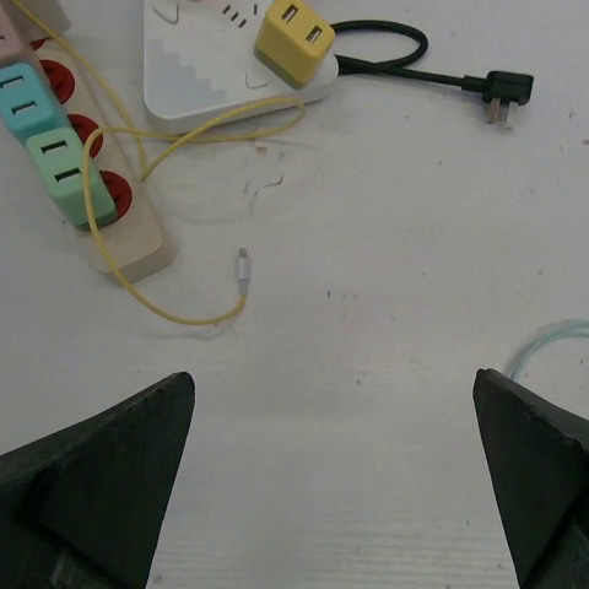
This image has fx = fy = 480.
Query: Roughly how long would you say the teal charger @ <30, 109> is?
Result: about 1.6 inches
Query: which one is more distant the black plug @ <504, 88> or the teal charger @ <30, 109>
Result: the black plug
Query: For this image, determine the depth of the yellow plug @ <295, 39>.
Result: about 11.1 inches
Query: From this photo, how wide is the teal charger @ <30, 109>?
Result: about 1.1 inches
